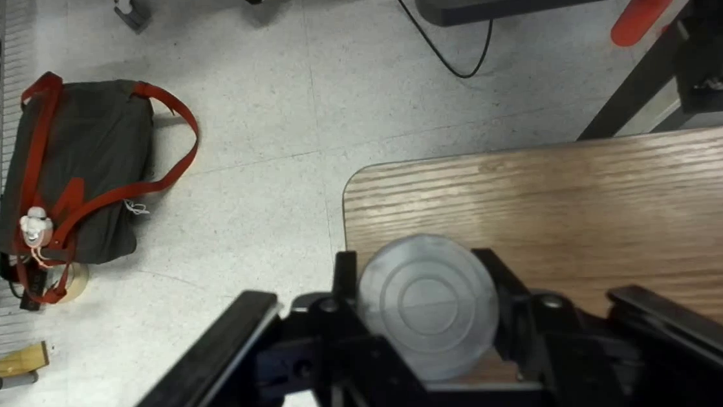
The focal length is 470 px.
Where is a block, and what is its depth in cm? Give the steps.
Location: (429, 308)
Edges: (380, 250), (484, 353)
Apparent size = √((484 - 380)² + (353 - 250)²) = 146 px
Real size ≈ 4.4 cm
Distance from the camera = focal length · real size / apparent size = 470 · 4.4 / 146 = 14.2 cm
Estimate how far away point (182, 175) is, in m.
1.030
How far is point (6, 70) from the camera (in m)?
1.182
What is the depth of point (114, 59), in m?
1.130
